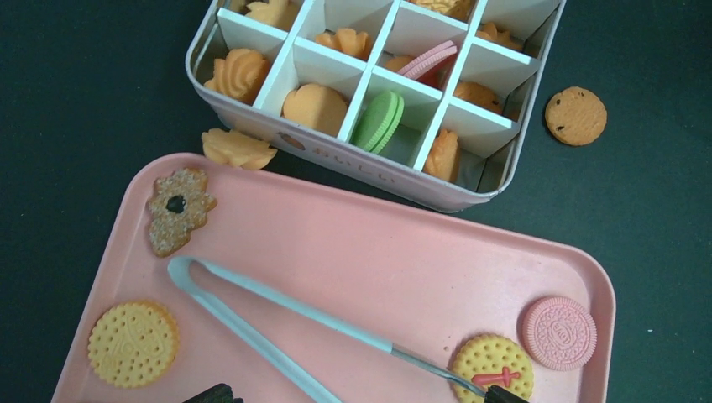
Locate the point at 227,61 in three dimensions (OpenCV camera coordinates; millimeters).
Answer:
(-74, -81, 206)

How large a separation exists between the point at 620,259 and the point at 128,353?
307 mm

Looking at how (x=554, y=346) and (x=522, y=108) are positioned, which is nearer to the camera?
(x=522, y=108)

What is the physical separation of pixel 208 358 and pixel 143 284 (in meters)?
0.058

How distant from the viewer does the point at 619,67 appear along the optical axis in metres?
0.264

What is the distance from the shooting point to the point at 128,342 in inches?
7.88

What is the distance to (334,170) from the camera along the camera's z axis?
0.771ft

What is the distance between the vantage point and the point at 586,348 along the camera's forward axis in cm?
22.3

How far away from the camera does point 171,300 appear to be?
0.215 m

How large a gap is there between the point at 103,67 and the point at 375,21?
7.06 inches

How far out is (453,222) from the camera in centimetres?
23.2

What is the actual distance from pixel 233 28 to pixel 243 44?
11mm

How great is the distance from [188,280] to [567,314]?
232 mm

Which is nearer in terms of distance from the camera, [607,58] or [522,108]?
[522,108]

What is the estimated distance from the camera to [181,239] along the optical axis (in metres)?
0.218

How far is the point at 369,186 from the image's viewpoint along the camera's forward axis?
239mm

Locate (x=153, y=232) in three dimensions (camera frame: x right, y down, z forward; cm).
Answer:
(-12.3, 1.7, 21.6)

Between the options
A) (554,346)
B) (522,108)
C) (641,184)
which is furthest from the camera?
(641,184)

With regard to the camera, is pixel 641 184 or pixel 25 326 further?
pixel 641 184

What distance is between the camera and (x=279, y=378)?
213 mm

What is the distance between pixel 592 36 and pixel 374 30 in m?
0.170

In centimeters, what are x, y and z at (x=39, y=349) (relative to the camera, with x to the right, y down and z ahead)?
(-18.4, 8.4, 20.8)

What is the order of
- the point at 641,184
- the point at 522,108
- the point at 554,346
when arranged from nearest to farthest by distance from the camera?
the point at 522,108 → the point at 554,346 → the point at 641,184
